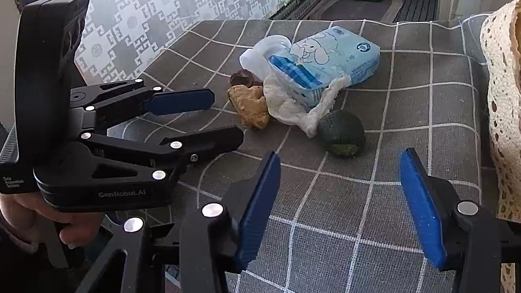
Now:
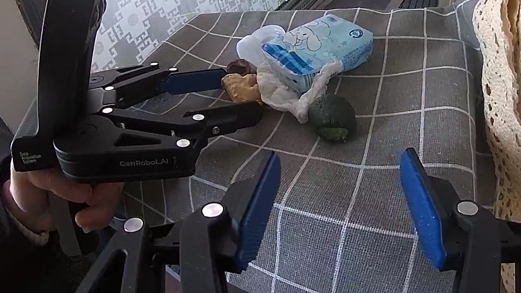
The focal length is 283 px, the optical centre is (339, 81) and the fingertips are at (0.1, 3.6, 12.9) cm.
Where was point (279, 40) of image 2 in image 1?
[286, 52]
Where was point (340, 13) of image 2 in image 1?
[345, 24]
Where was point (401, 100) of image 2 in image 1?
[408, 115]
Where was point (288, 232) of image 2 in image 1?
[300, 249]
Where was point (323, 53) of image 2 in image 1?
[332, 66]
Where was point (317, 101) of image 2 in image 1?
[327, 117]
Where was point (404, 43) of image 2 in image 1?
[410, 57]
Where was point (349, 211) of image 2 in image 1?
[360, 227]
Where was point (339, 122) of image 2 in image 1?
[349, 139]
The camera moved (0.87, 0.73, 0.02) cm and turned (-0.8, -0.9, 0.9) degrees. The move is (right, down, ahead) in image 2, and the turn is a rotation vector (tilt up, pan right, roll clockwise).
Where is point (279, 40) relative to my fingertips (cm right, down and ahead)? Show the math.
Match in image 1: (286, 52)
Lens distortion: small
With the camera's turn undone = (286, 52) rotated by (0.8, 0.9, -0.9) degrees = (290, 49)
Disparity in x = 290 - 279 = 11 px
Pixels from centre = 290 - 339 = -49 px
Depth = (focal length × move right - pixels from centre × move ahead) / disparity = (283 × 0.87 - (-49) × 0.02) / 11 = (246.21 - (-0.98)) / 11 = 247.19 / 11 = 22.5 cm
Right of the camera ≈ -4.9 cm
Down from the camera ≈ -3.4 cm
Offset = (right, down, depth) - fingertips = (-4.9, -3.4, 22.5) - (0.1, 3.6, 12.9) = (-5.0, -7.0, 9.6) cm
If I closed now, would that point be between the fingertips? no
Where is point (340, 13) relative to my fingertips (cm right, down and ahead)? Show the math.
Match in image 1: (345, 24)
Lens distortion: small
With the camera's turn undone = (345, 24) rotated by (0.8, 0.9, -0.9) degrees = (349, 20)
Disparity in x = 349 - 340 = 9 px, too small to triangulate
Depth ≈ 26.6 cm
Right of the camera ≈ 0.1 cm
Down from the camera ≈ -6.6 cm
Offset = (right, down, depth) - fingertips = (0.1, -6.6, 26.6) - (0.1, 3.6, 12.9) = (0.0, -10.2, 13.7) cm
If I closed now, would that point be between the fingertips? no
